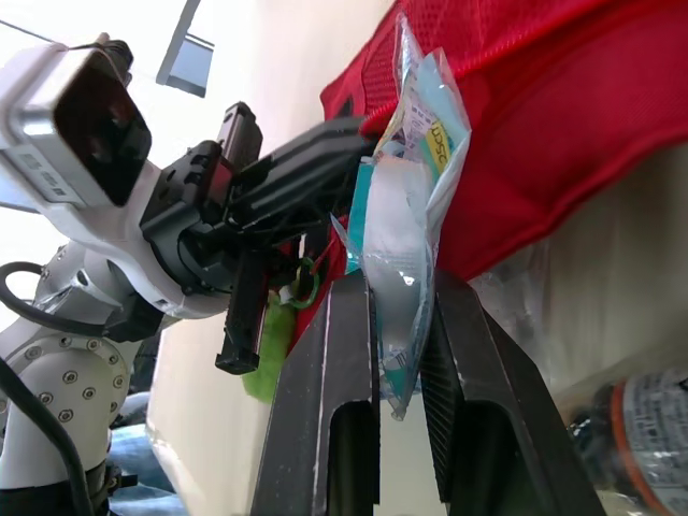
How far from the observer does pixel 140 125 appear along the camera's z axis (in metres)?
0.155

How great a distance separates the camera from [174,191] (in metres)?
0.156

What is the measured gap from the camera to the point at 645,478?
3.67 inches

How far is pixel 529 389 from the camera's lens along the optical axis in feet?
0.201

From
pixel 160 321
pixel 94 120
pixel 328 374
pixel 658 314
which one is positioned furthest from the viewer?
pixel 160 321

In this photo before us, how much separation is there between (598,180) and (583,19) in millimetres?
38

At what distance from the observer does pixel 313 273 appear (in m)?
0.192

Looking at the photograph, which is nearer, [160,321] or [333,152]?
[333,152]

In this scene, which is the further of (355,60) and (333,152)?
(355,60)

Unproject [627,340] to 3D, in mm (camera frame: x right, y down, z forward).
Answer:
(72, 21, 106)

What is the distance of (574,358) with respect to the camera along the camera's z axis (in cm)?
11.6

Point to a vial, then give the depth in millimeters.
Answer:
(645,431), 94 millimeters

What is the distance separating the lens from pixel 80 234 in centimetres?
14.8

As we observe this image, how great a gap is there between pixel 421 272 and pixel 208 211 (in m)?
0.103

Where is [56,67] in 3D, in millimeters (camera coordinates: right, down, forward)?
(-93, -61, 134)

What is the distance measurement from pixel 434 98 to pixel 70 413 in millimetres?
220

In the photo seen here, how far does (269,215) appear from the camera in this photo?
0.152m

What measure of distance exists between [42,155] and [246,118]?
87mm
